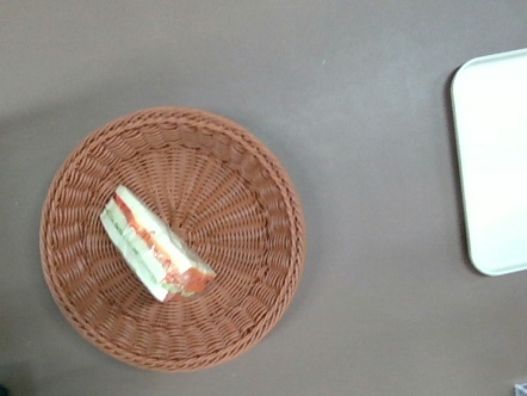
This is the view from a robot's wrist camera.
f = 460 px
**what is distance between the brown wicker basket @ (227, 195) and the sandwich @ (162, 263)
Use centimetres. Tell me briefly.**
They're about 14 centimetres apart.

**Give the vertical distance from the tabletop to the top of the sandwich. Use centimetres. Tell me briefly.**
It reaches 13 centimetres.

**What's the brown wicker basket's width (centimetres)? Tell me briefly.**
Looks like 29 centimetres.

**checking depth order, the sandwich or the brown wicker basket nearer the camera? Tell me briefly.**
The sandwich, it seems.

